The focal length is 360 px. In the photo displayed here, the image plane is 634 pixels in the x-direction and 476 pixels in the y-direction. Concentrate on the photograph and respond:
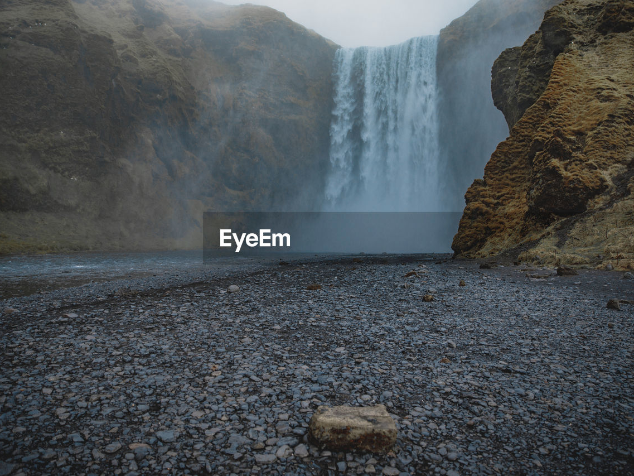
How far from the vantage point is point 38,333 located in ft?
22.9

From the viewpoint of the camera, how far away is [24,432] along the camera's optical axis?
368cm

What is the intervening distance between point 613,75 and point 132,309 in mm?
26270

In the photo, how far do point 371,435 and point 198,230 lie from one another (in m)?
53.1

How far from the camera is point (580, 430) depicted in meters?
3.85

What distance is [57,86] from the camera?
146 ft

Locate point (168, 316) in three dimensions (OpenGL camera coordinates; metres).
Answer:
(-3.53, -1.84, -8.38)

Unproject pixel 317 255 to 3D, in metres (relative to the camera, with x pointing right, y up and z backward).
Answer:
(-0.04, -1.80, -37.45)

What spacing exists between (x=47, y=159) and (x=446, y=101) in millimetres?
55120

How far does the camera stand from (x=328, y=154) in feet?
201

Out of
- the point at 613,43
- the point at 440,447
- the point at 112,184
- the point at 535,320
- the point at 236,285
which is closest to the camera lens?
the point at 440,447

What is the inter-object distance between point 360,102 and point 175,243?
36548mm

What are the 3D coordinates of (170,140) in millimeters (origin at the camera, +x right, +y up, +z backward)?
(-22172, 14735, -53490)

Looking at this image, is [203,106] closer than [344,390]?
No

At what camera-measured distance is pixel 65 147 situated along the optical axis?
44479mm

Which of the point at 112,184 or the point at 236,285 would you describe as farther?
the point at 112,184

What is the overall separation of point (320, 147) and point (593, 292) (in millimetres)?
54173

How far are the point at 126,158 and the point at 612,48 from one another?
52.3m

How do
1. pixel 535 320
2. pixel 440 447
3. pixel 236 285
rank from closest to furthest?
pixel 440 447 < pixel 535 320 < pixel 236 285

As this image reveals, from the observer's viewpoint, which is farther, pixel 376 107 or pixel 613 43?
pixel 376 107

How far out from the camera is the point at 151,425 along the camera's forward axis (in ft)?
12.8

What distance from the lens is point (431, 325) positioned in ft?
25.8

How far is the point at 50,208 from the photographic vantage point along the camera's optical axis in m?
41.3
